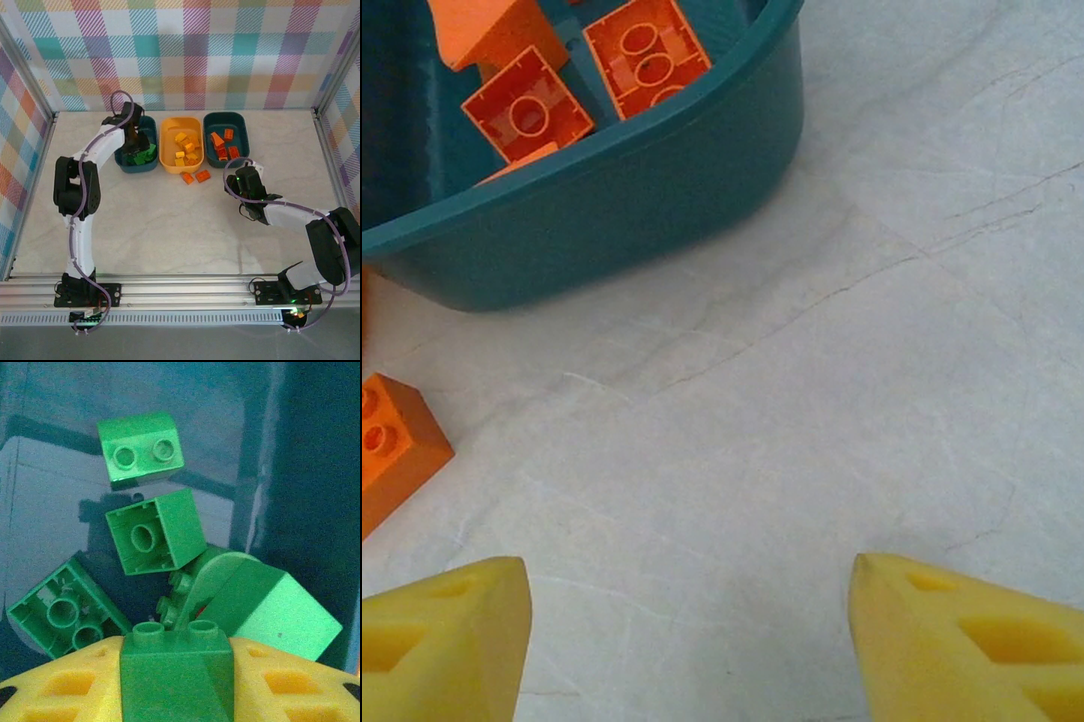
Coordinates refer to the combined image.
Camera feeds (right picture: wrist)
Q1. Pixel (1031, 608) is how far from pixel (1068, 207) in m?
A1. approximately 0.124 meters

Q2. For my depth test, please say which of pixel (1031, 608) and the worktop @ (927, 299) is the farther object.
A2. the worktop @ (927, 299)

Q3. Pixel (869, 440) — depth in m?
A3. approximately 0.153 meters

Q4. What's the 3D distance pixel (869, 440) to the worktop @ (927, 299) in m?
A4. approximately 0.041 meters

Q5. between pixel (631, 274) and pixel (1068, 207) which is further from camera
A5. pixel (631, 274)

Q6. What distance is pixel (793, 445) from the camera at in m?
A6. approximately 0.157 meters

Q7. What is the distance between the camera and pixel (970, 149) in m?
A7. approximately 0.173 meters

